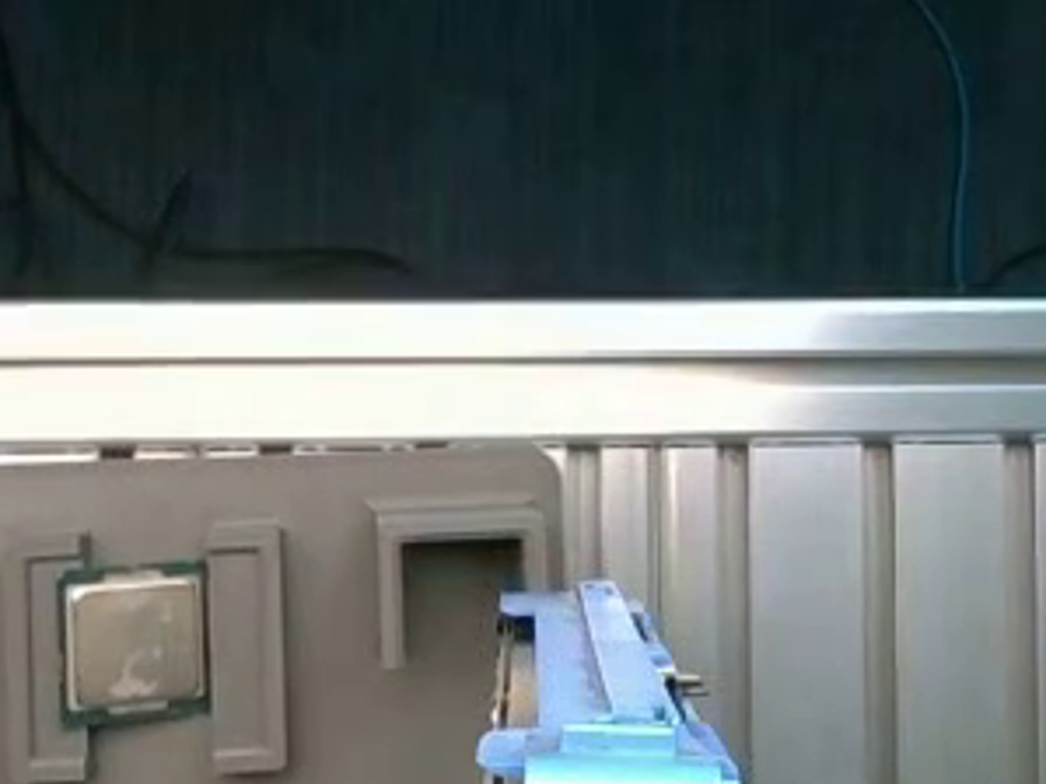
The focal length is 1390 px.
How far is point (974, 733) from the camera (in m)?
0.37
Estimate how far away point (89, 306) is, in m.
0.35
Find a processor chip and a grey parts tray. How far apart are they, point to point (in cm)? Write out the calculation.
Processor chip: at (138, 614), depth: about 33.3 cm
Grey parts tray: at (85, 726), depth: about 33.0 cm
Offset in the image plane: about 2.9 cm
Depth offset = 33.3 - 33.0 = 0.3 cm
Straight-line distance = sqrt(offset in the image plane^2 + depth offset^2) = sqrt(2.9^2 + 0.3^2) = 2.9 cm
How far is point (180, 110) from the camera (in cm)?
116.0
